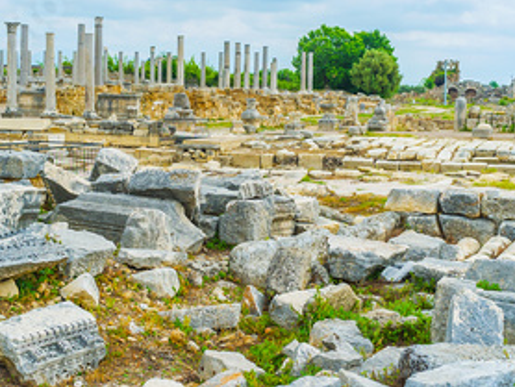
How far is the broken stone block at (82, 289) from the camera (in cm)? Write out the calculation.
Endpoints: (59, 290), (99, 290)
True size: about 36.1 cm
Size in the image = 99 - 59 = 40 px
Focal length: about 690 px
Distance from the camera = focal length * true size / size in the image = 690 * 36.1 / 40 = 622.7 cm
